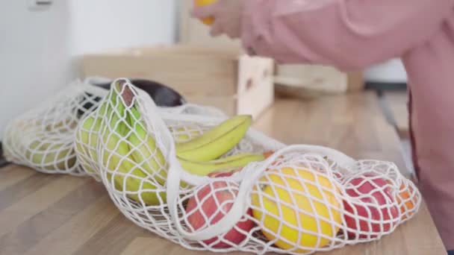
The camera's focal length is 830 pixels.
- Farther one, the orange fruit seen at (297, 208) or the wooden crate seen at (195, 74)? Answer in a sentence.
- The wooden crate is more distant.
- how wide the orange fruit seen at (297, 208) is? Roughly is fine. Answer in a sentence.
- I'd say 3 inches.
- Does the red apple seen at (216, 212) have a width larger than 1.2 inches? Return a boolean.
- True
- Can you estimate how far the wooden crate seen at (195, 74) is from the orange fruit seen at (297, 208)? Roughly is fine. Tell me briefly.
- Close to 24 inches.
